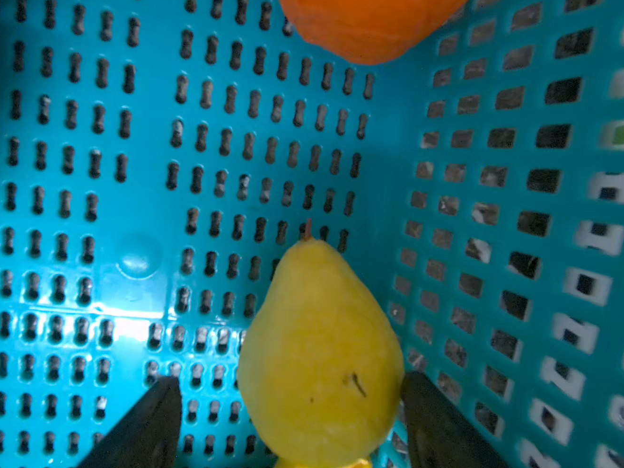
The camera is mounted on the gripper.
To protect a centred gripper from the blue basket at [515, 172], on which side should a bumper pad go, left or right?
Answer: Right.
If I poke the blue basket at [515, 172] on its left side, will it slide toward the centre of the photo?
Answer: No.
